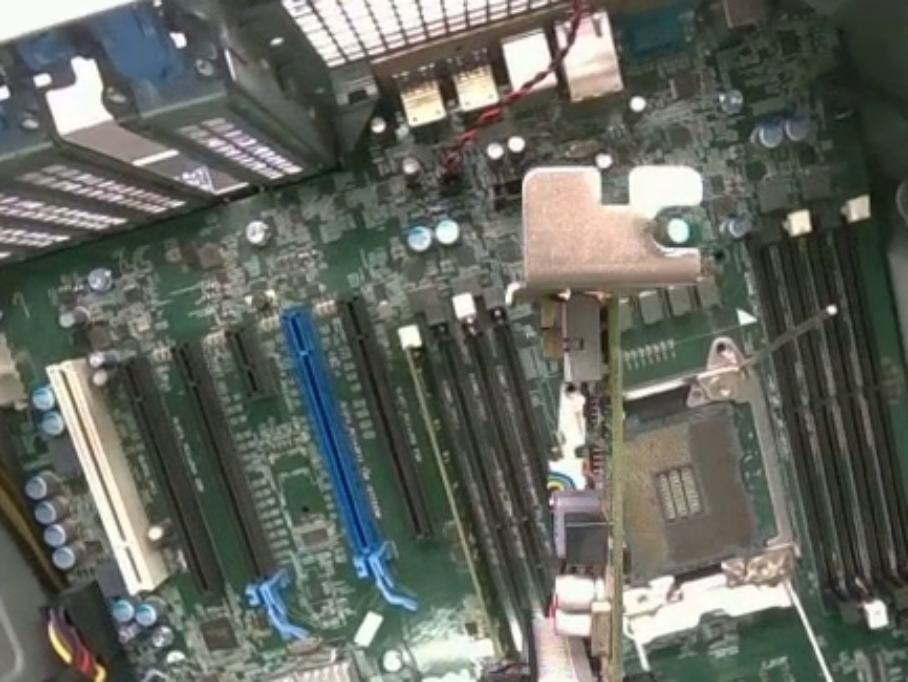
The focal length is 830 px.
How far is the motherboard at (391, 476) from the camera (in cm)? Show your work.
Real size ~ 31.7 cm
Opposite edges: (52, 548), (901, 368)
Apparent size = sqrt((901 - 52)**2 + (548 - 368)**2) = 868 px
Depth = focal length * real size / apparent size = 830 * 31.7 / 868 = 30.3 cm
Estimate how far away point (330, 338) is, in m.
0.293
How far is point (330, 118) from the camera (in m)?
0.270
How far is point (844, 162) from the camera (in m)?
0.287
